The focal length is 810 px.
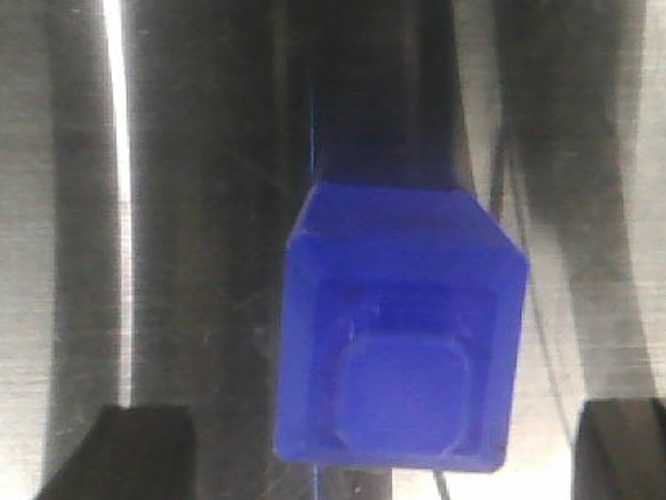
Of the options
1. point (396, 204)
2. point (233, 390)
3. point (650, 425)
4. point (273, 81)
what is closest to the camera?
point (650, 425)

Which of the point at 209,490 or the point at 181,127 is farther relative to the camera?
the point at 209,490

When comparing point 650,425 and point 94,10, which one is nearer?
point 650,425

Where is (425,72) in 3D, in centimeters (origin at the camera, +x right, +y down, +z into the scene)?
(2.4, -4.6, 21.0)

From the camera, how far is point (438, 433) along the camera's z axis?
148 millimetres

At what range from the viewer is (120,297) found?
0.227 metres

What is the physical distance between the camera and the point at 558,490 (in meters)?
0.237

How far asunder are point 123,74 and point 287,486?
124 millimetres

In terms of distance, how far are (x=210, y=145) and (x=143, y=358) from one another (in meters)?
0.063

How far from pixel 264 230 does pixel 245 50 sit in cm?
4.8

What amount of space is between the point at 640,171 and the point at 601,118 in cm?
1.8

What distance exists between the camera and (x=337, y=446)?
151mm

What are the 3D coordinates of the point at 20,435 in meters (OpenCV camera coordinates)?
(-0.088, 0.052, 0.237)

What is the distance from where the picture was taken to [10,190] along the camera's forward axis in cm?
22.0

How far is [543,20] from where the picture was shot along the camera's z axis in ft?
0.674

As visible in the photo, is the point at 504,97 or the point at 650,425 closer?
the point at 650,425

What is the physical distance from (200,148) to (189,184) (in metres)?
0.010

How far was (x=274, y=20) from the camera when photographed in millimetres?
209

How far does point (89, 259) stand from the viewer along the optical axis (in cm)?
22.5

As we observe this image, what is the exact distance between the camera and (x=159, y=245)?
0.224 meters

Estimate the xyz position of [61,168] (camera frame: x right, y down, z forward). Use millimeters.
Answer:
(-71, -22, 219)

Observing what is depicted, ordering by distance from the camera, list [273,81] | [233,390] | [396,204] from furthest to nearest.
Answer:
[233,390] → [273,81] → [396,204]

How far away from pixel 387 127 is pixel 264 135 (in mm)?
33
